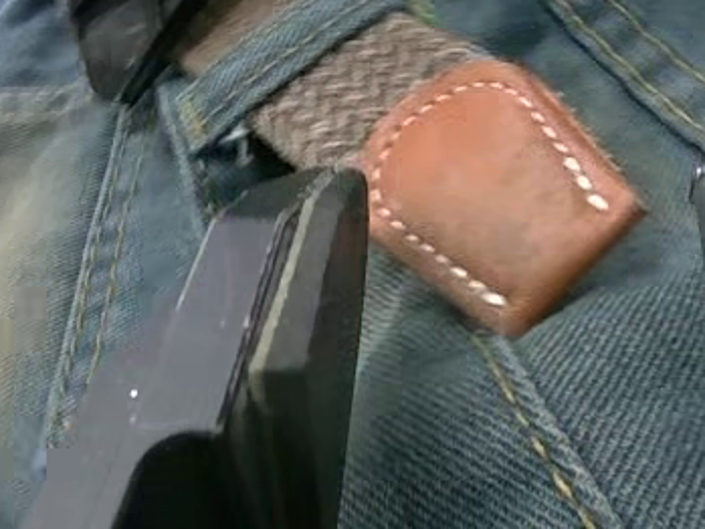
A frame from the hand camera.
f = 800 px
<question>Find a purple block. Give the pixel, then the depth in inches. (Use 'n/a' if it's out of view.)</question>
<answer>n/a</answer>
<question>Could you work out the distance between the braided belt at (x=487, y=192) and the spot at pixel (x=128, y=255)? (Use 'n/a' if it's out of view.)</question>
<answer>2.7 inches</answer>
